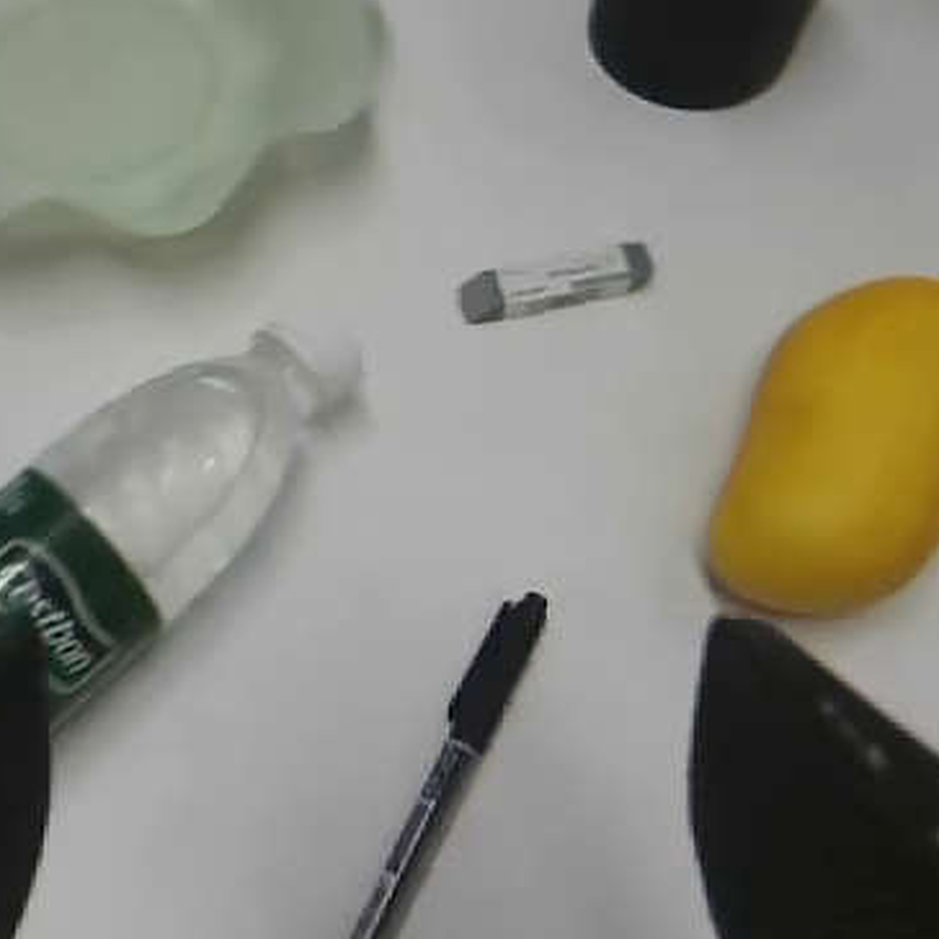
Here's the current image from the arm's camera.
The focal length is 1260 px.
Question: Hit the mango sideways toward the farthest side edge of the frame. Which way is that, right or left?
a: right
b: left
Answer: b

Question: Would you need to subtract from the mango's x-coordinate to reach the centre's x?
a: yes
b: no
Answer: a

